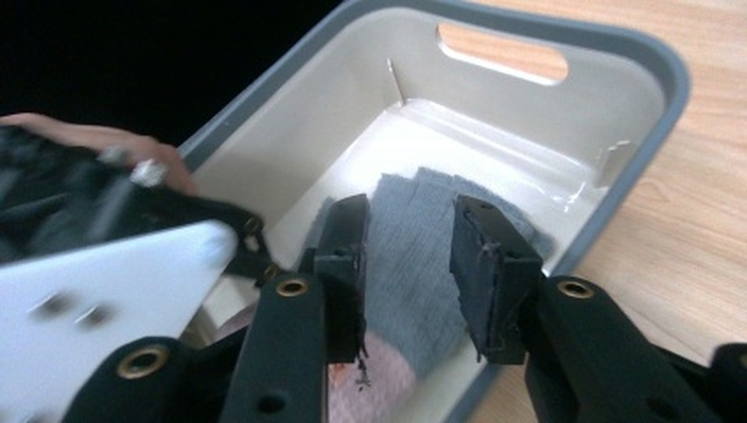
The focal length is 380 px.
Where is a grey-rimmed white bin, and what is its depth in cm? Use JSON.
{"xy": [372, 104], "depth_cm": 29.4}
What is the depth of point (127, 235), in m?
0.12
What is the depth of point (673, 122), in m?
0.14
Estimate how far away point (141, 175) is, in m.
0.12
